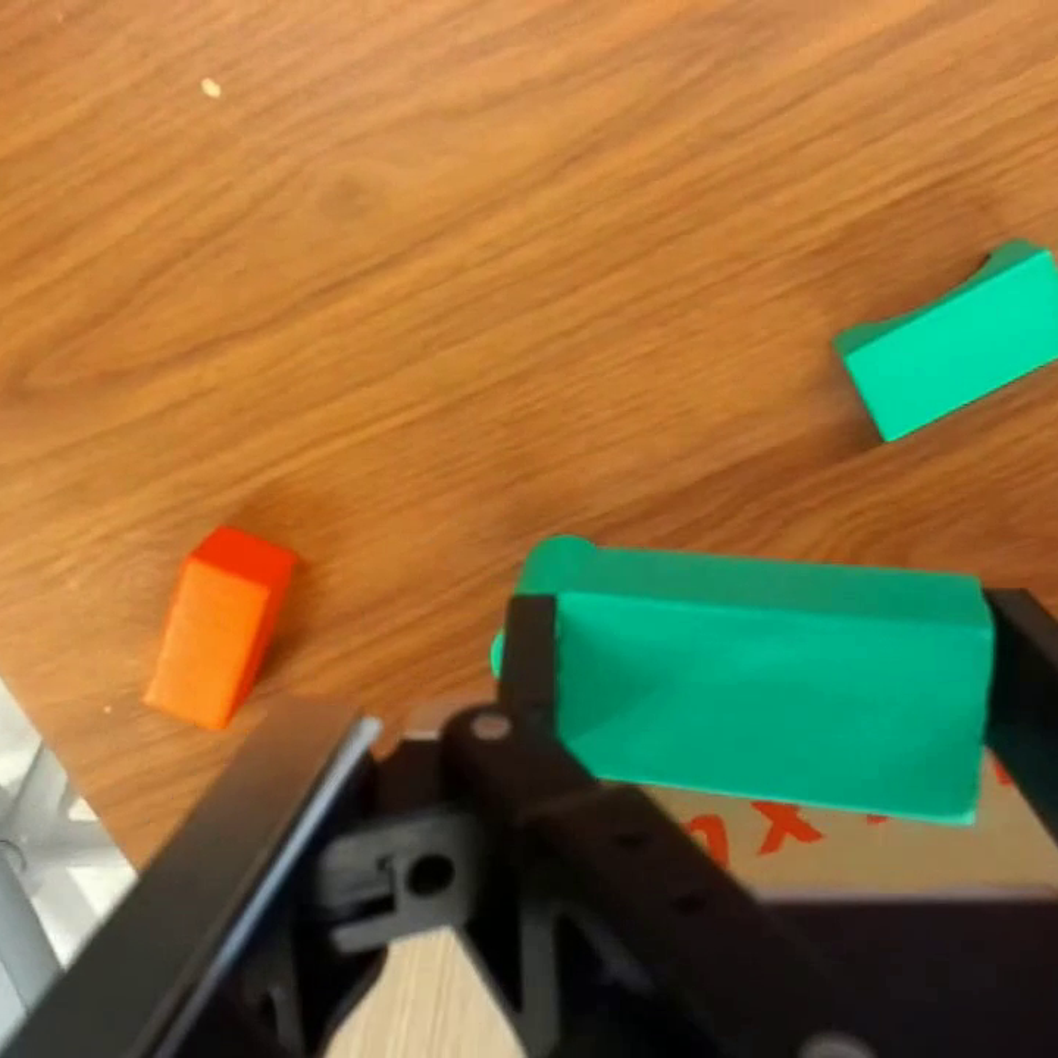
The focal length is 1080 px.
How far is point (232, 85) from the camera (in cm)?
33.3
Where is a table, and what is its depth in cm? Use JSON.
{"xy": [393, 310], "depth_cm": 35.5}
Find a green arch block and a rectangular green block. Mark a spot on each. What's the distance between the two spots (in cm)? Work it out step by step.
Green arch block: pixel (967, 346), depth ~ 31.9 cm
Rectangular green block: pixel (775, 707), depth ~ 16.4 cm
Difference in the image plane ~ 11.6 cm
Depth difference = 31.9 - 16.4 = 15.5 cm
Total distance = sqrt(difference in the image plane**2 + depth difference**2) = sqrt(11.6**2 + 15.5**2) = 19.4 cm
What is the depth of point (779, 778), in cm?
16.6
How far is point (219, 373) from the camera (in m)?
0.369
